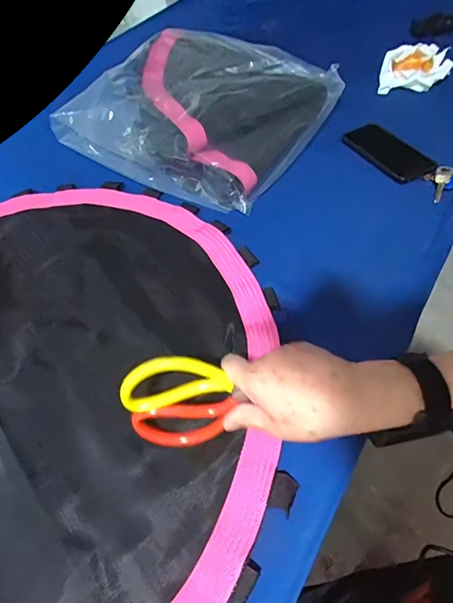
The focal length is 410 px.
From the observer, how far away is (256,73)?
0.757m

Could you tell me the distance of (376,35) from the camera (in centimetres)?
102.2

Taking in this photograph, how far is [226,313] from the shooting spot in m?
0.522

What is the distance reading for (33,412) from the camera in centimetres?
45.7

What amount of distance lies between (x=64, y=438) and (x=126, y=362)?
109mm

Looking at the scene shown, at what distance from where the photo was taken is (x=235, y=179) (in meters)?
0.610

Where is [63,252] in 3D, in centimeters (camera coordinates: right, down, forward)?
(-25.1, -7.5, 62.5)

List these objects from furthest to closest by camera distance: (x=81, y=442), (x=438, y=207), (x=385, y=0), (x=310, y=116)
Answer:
(x=385, y=0) → (x=310, y=116) → (x=438, y=207) → (x=81, y=442)

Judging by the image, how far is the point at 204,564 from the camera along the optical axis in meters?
0.357

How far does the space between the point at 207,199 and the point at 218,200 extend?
0.025m

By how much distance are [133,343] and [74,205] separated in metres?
0.308

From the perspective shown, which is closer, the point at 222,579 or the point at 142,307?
the point at 222,579

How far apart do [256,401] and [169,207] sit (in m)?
0.394

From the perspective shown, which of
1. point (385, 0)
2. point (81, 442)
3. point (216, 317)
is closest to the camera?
point (81, 442)

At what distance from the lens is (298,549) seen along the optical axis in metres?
0.363

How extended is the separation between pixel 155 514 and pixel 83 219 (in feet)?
1.547

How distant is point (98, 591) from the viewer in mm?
357

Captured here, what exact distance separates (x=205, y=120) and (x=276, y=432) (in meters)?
0.511

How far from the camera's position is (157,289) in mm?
547

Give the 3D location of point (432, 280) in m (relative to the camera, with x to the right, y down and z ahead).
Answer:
(0.276, -0.028, 0.544)

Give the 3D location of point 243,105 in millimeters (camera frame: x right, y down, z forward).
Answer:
(28, -325, 672)

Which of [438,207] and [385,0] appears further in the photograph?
[385,0]
